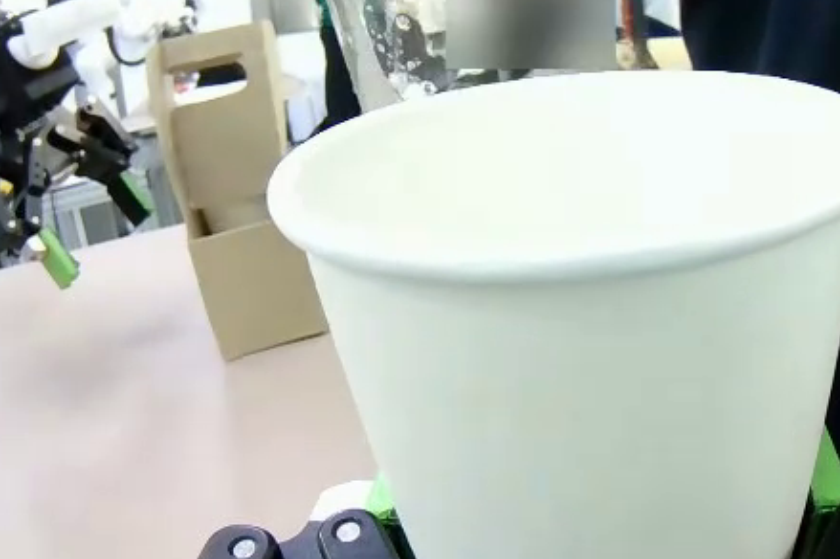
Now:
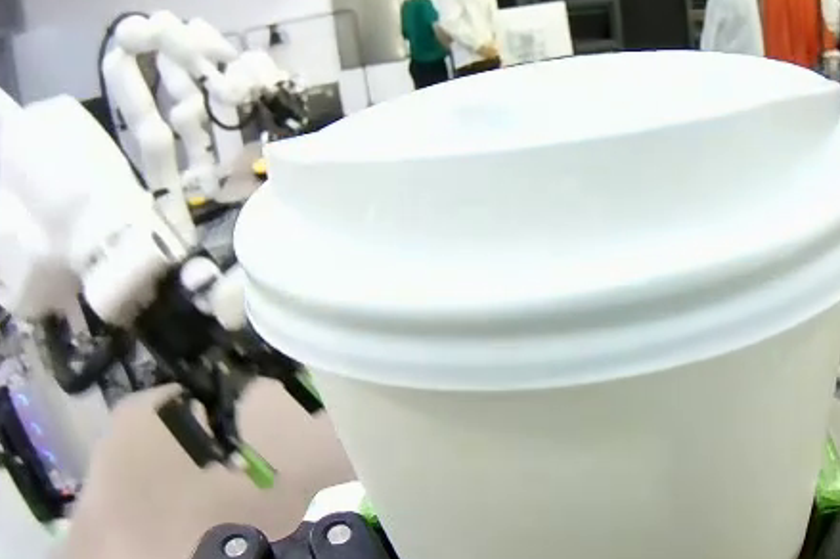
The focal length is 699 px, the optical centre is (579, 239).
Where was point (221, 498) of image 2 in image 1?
[45, 352]
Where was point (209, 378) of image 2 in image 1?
[20, 152]
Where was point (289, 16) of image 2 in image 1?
out of view
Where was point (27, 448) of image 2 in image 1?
out of view
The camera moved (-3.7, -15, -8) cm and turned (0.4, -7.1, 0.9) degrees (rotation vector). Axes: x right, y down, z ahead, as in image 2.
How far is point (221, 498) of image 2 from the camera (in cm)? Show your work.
In image 1: (45, 352)
Lens distortion: too large to triangulate
Depth ≈ 59.2 cm
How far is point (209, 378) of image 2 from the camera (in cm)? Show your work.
In image 1: (20, 152)
Lens distortion: too large to triangulate
Depth ≈ 46.1 cm
